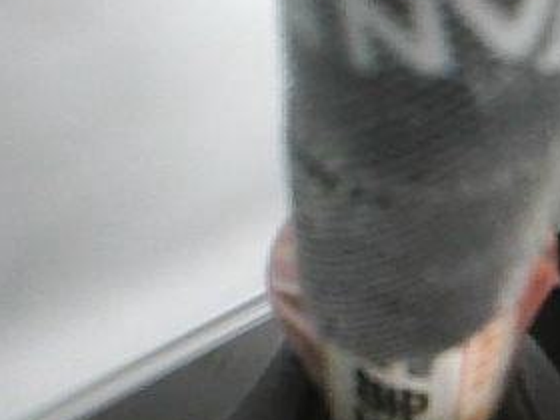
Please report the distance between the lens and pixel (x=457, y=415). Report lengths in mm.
about 86 mm
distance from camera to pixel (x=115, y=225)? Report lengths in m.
about 0.235 m
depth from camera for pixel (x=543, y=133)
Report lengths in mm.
about 62 mm
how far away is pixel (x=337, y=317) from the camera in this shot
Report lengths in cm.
about 7.5 cm
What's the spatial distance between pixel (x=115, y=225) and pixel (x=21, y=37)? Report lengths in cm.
about 6.1 cm
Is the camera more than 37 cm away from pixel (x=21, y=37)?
nope
